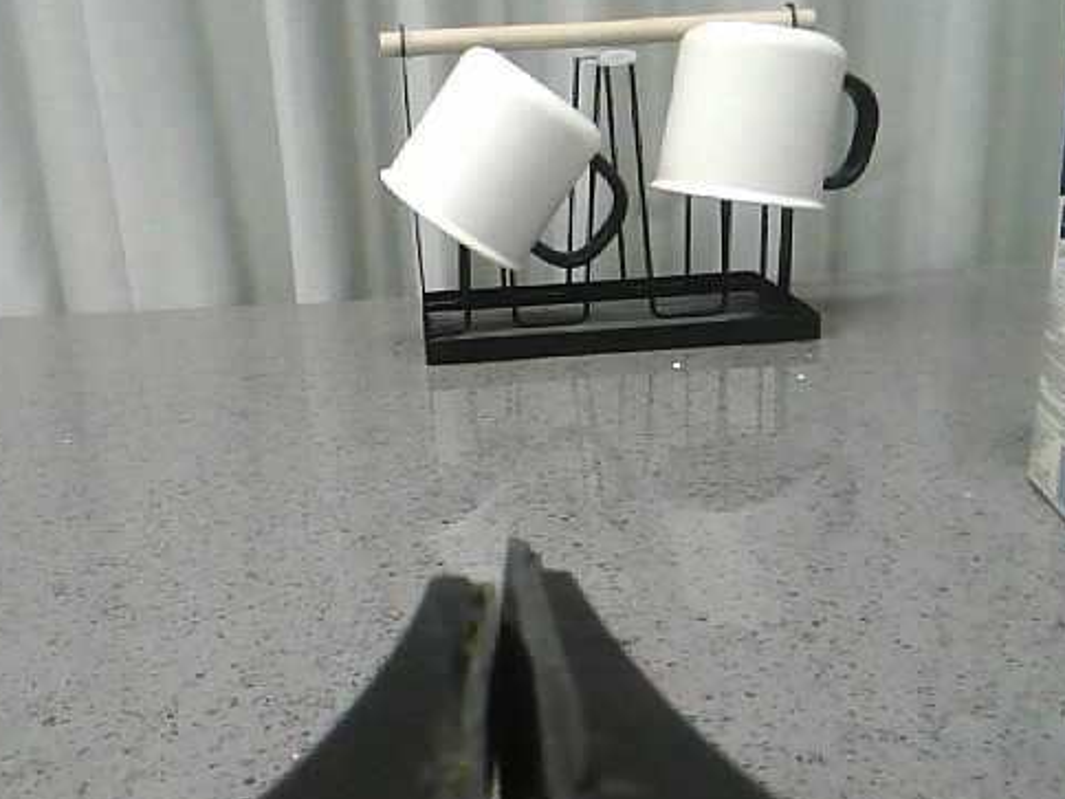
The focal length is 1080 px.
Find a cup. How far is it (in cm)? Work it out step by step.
Location: (755, 86)
Endpoints: (758, 202), (782, 27)
Size in the image = √((782 − 758)² + (202 − 27)²) = 177 px
True size ≈ 8.6 cm
Distance from the camera = focal length × true size / size in the image = 1080 × 8.6 / 177 = 52.5 cm
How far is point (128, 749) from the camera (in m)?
0.286
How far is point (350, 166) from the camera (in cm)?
77.5
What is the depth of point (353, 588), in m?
0.365
